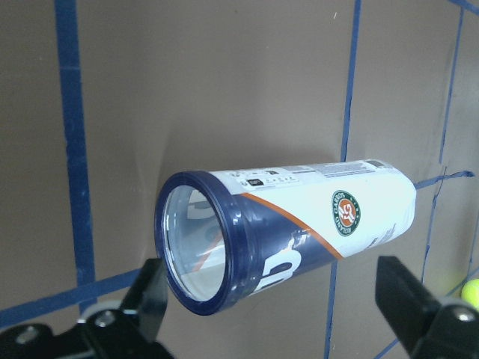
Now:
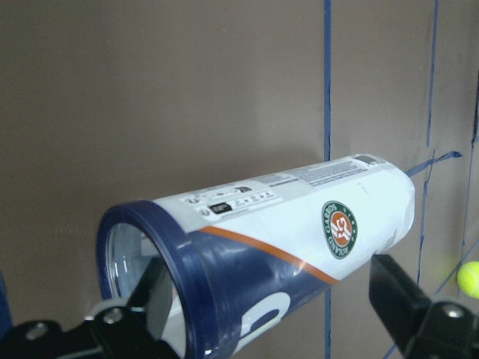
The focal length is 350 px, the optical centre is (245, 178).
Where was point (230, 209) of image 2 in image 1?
[262, 184]
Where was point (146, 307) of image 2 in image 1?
on the gripper
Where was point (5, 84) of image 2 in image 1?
[112, 78]
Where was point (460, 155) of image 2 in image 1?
[473, 175]
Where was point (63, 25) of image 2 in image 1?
[154, 37]
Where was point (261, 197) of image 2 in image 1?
[285, 179]
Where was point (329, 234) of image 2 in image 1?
[336, 215]
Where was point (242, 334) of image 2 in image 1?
[263, 274]
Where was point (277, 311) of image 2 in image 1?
[290, 264]
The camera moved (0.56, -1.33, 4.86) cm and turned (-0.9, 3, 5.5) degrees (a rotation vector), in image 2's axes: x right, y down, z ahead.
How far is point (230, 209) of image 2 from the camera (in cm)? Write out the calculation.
Same point in image 1: (262, 184)
Lens distortion: small
Corrected for the turn = (262, 184) rotated by (0.9, -3, -5.5) degrees = (244, 178)
Shift in y = 178 − 209 = -31 px
Pixels from centre = 178 − 178 = 0 px
Depth = (focal length × move down − pixels from centre × move ahead) / shift = (350 × (-1.33) − 0 × 4.86) / (-31) = (-465.5 − 0) / (-31) = -465.5 / (-31) = 15.0 cm
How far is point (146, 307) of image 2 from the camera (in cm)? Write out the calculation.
Same point in image 1: it moves with the camera, so can't triangulate
Depth ≈ 11.0 cm
